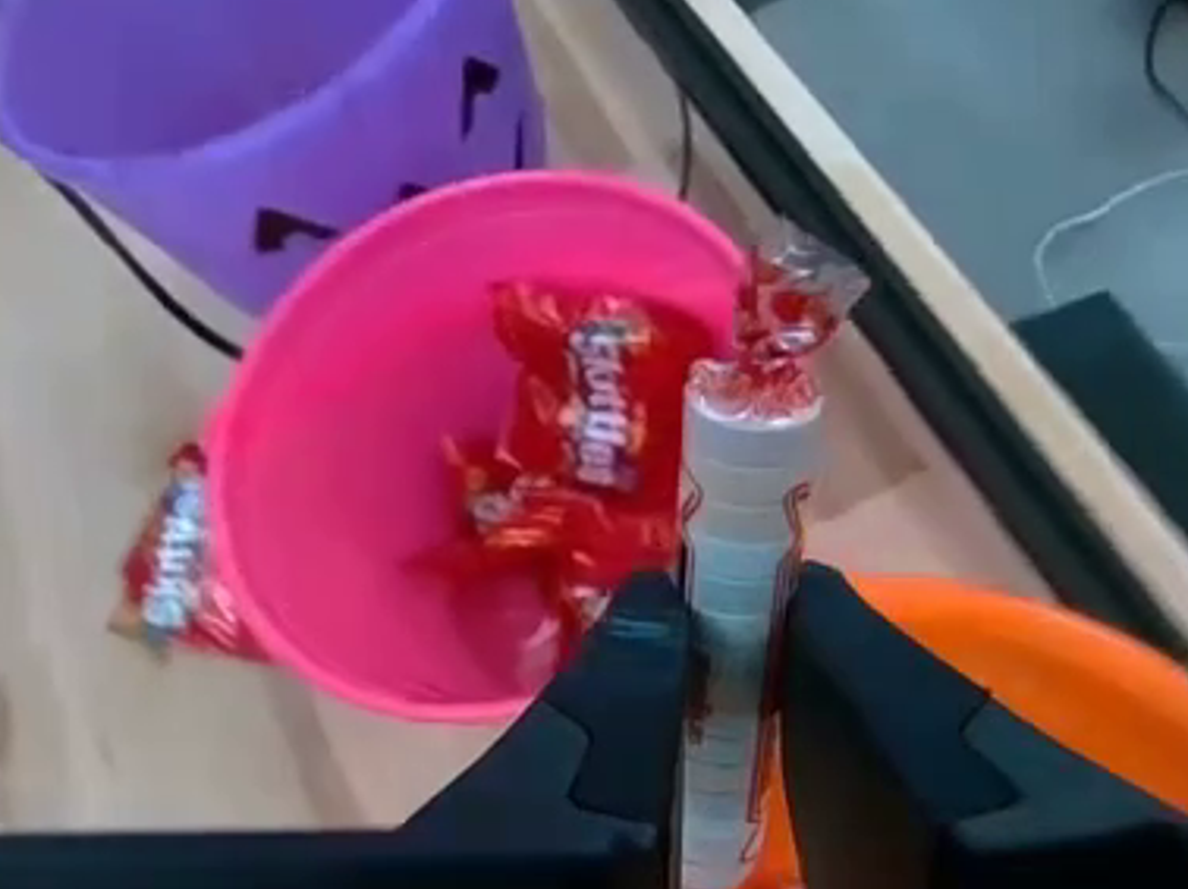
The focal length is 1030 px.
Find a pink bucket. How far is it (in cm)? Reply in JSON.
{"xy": [375, 375], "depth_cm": 30.3}
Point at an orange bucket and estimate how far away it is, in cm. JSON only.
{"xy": [1101, 692], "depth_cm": 18.3}
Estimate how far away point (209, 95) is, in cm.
41.1
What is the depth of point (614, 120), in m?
0.423
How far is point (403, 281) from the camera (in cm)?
29.1
